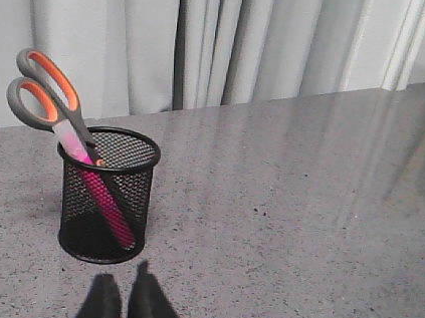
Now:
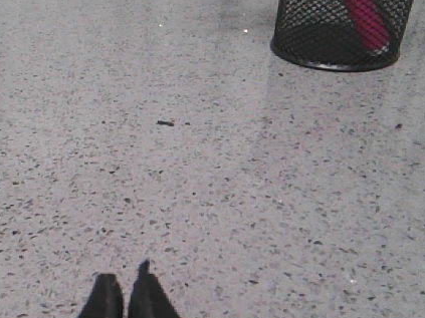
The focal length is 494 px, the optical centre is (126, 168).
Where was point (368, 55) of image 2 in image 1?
[121, 250]
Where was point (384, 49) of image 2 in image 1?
[131, 247]
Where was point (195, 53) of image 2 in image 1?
[0, 247]
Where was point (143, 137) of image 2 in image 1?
out of view
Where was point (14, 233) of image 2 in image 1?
out of view
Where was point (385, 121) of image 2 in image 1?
hidden
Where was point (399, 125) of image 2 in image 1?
hidden
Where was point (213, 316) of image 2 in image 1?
out of view
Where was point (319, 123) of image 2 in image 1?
out of view
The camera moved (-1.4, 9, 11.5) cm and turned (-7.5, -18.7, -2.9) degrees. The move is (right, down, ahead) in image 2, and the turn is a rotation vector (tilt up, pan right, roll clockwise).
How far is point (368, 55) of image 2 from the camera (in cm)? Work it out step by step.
Match in image 1: (121, 250)
Lens distortion: small
Corrected for the turn = (121, 250) rotated by (7.5, 18.7, 2.9) degrees = (284, 190)
Shift in y = 190 - 55 = 135 px
Pixels from centre = 190 - 168 = 22 px
Depth = (focal length × move down - pixels from centre × move ahead) / shift = (494 × 9 - 22 × 11.5) / 135 = (4446 - 253) / 135 = 4193 / 135 = 31.1 cm
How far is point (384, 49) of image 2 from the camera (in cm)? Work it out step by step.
Match in image 1: (131, 247)
Lens distortion: small
Corrected for the turn = (131, 247) rotated by (7.5, 18.7, 2.9) degrees = (295, 188)
Shift in y = 188 - 49 = 139 px
Pixels from centre = 188 - 168 = 20 px
Depth = (focal length × move down - pixels from centre × move ahead) / shift = (494 × 9 - 20 × 11.5) / 139 = (4446 - 230) / 139 = 4216 / 139 = 30.3 cm
